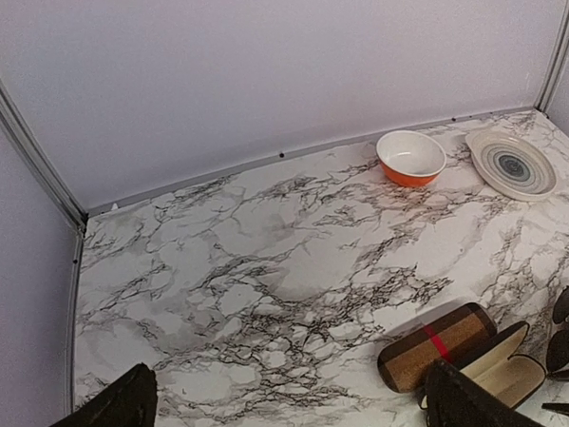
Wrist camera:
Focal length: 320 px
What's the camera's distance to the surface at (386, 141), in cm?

51.5 cm

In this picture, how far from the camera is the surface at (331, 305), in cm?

39.4 cm

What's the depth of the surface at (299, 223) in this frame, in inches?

19.2 in

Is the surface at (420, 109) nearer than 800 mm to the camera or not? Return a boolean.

True

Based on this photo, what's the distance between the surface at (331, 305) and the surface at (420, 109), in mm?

466 mm

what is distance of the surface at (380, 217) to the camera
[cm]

47.8 cm

